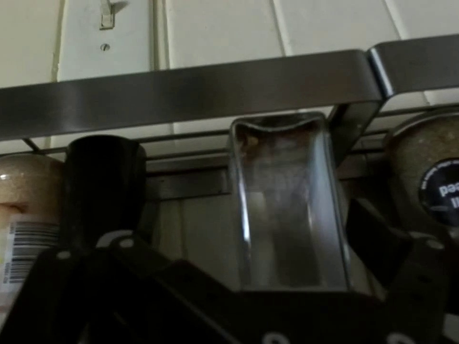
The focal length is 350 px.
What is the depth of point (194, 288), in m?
0.088
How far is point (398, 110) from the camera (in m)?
0.180
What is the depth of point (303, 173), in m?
0.152
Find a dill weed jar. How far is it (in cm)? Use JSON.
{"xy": [445, 153], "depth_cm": 16.7}
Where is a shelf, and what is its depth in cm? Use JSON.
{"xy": [125, 104], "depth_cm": 14.1}
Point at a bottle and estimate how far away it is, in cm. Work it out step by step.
Position in the image: (288, 205)
Endpoints: (237, 209), (336, 199)
Span in pixels = √((336 - 237)² + (209 - 199)²) = 100 px
Actual span ≈ 4.0 cm
Distance = focal length × actual span / span in pixels = 350 × 4.0 / 100 = 14.0 cm
